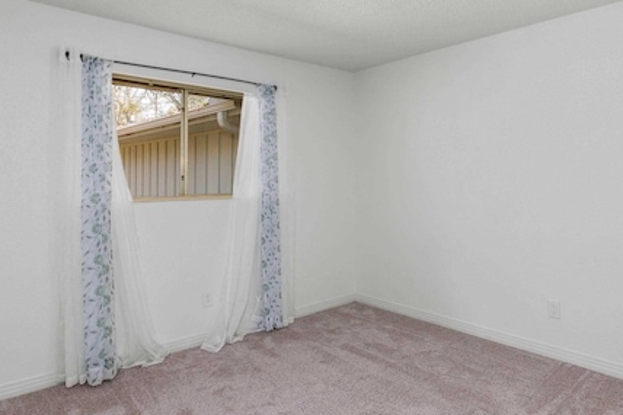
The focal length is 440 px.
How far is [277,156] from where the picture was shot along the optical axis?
153 inches

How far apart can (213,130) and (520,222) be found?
104 inches

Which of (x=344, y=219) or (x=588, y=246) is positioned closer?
(x=588, y=246)

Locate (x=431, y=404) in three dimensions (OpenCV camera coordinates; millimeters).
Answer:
(696, 1121, 2531)

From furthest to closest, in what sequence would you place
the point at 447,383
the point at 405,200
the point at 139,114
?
the point at 405,200 > the point at 139,114 > the point at 447,383

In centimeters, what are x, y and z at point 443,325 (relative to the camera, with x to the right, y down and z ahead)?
(116, 103, 382)

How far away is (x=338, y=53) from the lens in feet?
12.7

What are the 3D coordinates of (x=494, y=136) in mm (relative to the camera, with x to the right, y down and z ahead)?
(1457, -569, 3344)

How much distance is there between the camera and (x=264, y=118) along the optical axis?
3802 millimetres

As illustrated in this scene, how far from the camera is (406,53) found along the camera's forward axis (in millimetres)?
3824

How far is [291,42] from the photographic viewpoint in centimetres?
358

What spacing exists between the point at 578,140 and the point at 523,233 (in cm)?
79

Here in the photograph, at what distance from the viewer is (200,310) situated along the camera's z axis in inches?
143

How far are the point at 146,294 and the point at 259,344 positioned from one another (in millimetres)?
938

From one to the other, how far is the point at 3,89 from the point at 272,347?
2486 millimetres

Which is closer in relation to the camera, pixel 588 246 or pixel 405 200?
pixel 588 246

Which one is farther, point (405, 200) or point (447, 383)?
point (405, 200)

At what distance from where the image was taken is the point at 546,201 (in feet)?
10.0

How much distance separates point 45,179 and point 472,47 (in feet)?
10.7

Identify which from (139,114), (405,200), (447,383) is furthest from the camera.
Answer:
(405,200)

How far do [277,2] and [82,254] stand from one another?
2.05m

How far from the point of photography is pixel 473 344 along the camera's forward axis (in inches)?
133

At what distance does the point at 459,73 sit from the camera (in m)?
3.56
